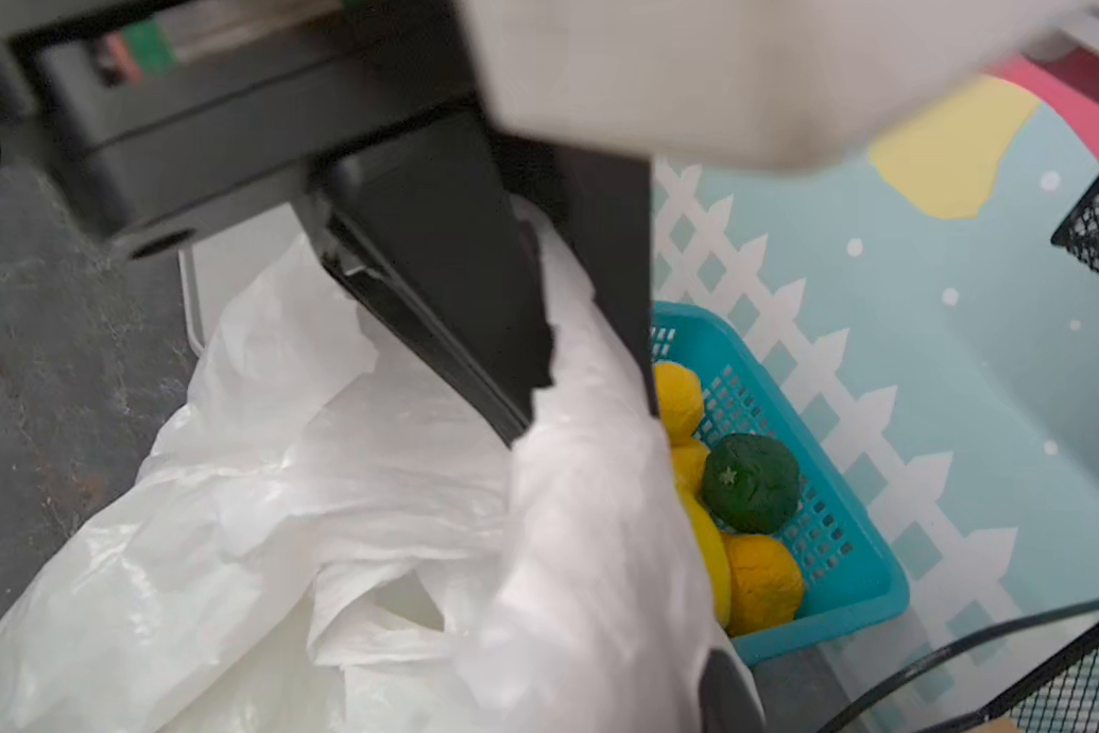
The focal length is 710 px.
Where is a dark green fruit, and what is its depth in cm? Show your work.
Position in the image: (748, 473)
Opposite edges: (703, 477), (801, 492)
Apparent span = sqrt((801 - 703)^2 + (492 - 477)^2) = 99 px
Physical span: about 6.7 cm
Depth = focal length * physical span / apparent span = 710 * 6.7 / 99 = 48.1 cm
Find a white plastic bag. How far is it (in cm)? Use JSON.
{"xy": [344, 672], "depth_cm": 13.7}
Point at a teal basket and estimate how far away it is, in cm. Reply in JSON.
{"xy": [854, 575], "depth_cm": 47.6}
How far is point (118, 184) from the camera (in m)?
0.077
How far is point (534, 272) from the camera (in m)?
0.105
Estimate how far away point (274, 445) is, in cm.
13.9
